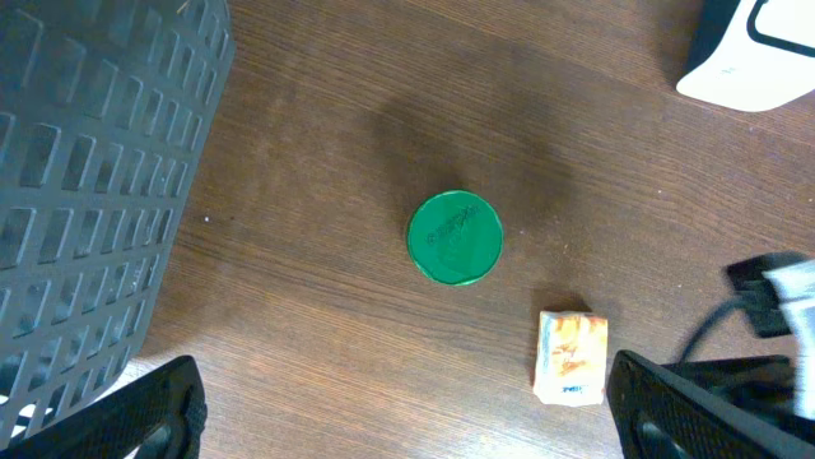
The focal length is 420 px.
<question>I'm curious how wide the green-lidded jar is.</question>
<answer>Around 2.6 inches</answer>
